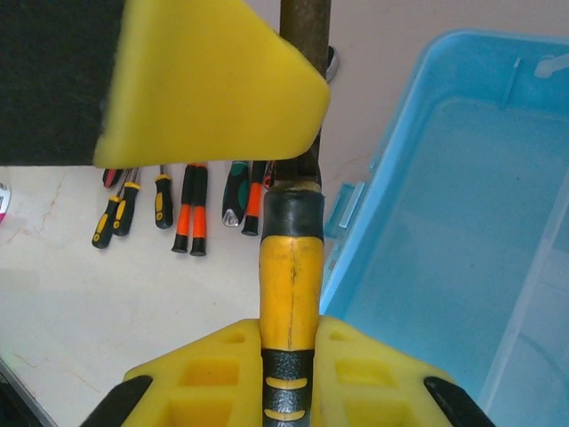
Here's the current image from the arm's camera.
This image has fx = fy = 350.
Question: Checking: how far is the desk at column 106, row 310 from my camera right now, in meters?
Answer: 0.376 m

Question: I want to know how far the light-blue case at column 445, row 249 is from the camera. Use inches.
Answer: 10.1 in

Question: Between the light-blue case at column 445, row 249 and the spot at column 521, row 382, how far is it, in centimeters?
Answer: 9.5 cm

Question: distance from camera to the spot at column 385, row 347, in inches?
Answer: 3.0 in

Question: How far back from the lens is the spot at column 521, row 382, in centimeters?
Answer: 22.1 cm

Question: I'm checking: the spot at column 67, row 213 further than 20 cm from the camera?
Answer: yep

